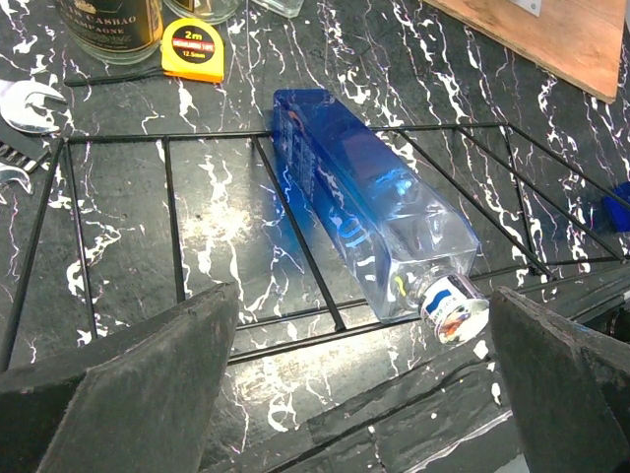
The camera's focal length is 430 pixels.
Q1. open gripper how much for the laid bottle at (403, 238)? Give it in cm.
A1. 7.5 centimetres, roughly.

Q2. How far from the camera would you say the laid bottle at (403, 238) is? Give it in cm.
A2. I'd estimate 24.1 centimetres.

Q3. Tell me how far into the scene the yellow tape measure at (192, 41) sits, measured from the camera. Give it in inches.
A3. 16.2 inches from the camera.

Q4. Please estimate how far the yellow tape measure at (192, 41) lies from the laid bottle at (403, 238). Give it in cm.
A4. About 32.1 centimetres, straight-line.

